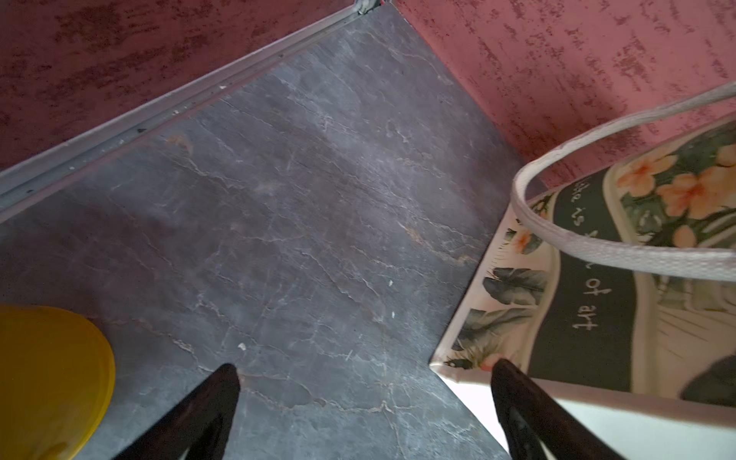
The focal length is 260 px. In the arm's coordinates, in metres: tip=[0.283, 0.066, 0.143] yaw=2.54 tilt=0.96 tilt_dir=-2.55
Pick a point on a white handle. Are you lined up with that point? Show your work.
White handle: pixel (579, 246)
Going straight down, the gripper lands at: (286, 356)
Gap right in the picture ≈ 0.159 m
Gap up in the picture ≈ 0.067 m
Picture right, in the arm's axes = (cos(yaw), sin(yaw)) = (cos(2.54), sin(2.54)) = (-0.824, 0.566)
Picture up, in the arm's axes = (-sin(yaw), cos(yaw)) = (-0.566, -0.824)
Move = gap right × picture right + gap up × picture up = 0.159 × (-0.824, 0.566) + 0.067 × (-0.566, -0.824) = (-0.169, 0.035) m
New position = tip + move = (0.283, 0.066) + (-0.169, 0.035) = (0.114, 0.101) m
Length of the move = √((-0.169)² + 0.035²) = 0.173 m
Lined up (within 0.02 m)? 0.173 ≥ 0.02, so no
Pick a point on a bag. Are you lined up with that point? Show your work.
Bag: pixel (599, 298)
Going straight down, the gripper lands at: (286, 356)
Gap right in the picture ≈ 0.215 m
Gap up in the picture ≈ 0.040 m
Picture right, in the arm's axes = (cos(yaw), sin(yaw)) = (cos(2.54), sin(2.54)) = (-0.824, 0.566)
Picture up, in the arm's axes = (-sin(yaw), cos(yaw)) = (-0.566, -0.824)
Move = gap right × picture right + gap up × picture up = 0.215 × (-0.824, 0.566) + 0.040 × (-0.566, -0.824) = (-0.200, 0.089) m
New position = tip + move = (0.283, 0.066) + (-0.200, 0.089) = (0.083, 0.155) m
Length of the move = √((-0.200)² + 0.089²) = 0.219 m
Lined up (within 0.02 m)? 0.219 ≥ 0.02, so no
